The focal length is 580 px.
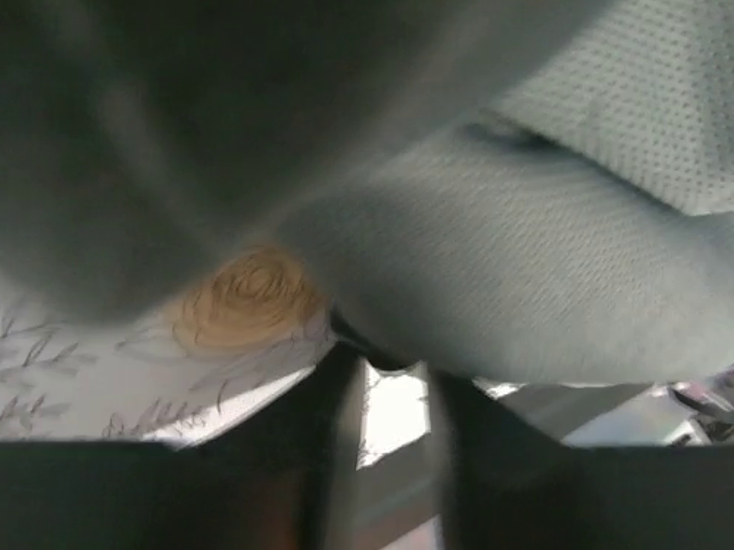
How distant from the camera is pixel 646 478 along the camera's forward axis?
31mm

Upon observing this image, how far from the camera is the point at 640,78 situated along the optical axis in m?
0.067

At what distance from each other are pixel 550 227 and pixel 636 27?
28 millimetres

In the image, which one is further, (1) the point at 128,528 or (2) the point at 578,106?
(2) the point at 578,106

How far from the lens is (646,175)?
0.255ft

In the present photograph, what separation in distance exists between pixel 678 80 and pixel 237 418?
0.396 feet

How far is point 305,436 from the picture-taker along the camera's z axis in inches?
3.21

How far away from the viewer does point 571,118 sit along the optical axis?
0.226 feet

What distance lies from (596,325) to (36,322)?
0.306ft

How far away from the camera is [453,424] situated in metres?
0.086

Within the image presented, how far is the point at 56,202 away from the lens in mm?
79

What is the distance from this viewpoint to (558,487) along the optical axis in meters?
0.031

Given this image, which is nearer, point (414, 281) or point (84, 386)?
point (414, 281)

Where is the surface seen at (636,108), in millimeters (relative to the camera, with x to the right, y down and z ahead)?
(33, -21, 69)

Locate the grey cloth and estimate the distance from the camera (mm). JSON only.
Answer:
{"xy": [569, 287], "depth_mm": 90}

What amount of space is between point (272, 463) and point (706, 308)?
8.7cm

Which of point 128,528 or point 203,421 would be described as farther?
point 203,421

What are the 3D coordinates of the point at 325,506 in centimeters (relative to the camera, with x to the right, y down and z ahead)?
(-0.5, 2.7, 6.7)
